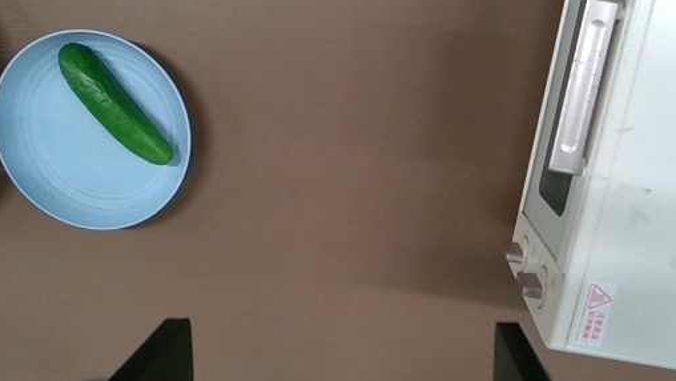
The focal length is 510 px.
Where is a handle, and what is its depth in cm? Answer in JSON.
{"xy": [602, 11], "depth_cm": 36.9}
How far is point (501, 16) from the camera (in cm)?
55.6
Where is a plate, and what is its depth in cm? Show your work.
Pixel: (76, 172)
Edges: (91, 31), (91, 228)
Apparent size = 228 - 31 = 197 px
True size ≈ 22.9 cm
Depth = focal length × true size / apparent size = 510 × 22.9 / 197 = 59.3 cm
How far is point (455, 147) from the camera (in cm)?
58.6
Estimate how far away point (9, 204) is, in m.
0.616
